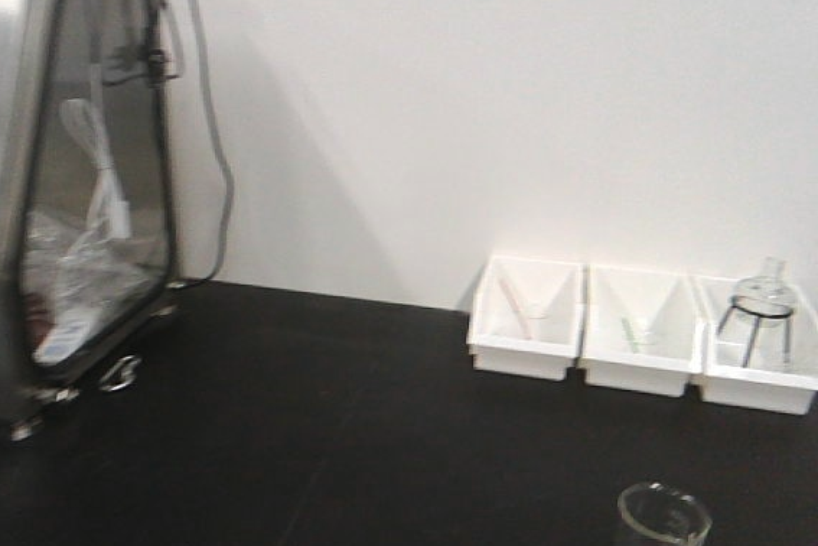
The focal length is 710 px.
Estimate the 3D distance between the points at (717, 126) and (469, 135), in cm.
36.7
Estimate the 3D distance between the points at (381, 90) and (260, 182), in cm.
27.7
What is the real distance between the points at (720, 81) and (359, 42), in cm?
54.3
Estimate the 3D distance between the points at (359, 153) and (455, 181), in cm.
17.0
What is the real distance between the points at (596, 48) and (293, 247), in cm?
60.3
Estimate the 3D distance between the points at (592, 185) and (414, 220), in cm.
29.6
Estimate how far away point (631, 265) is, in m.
1.17
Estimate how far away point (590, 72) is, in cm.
107.7
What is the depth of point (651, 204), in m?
1.13
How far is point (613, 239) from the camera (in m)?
1.16
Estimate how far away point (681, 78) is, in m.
1.04
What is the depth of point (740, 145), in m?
1.05
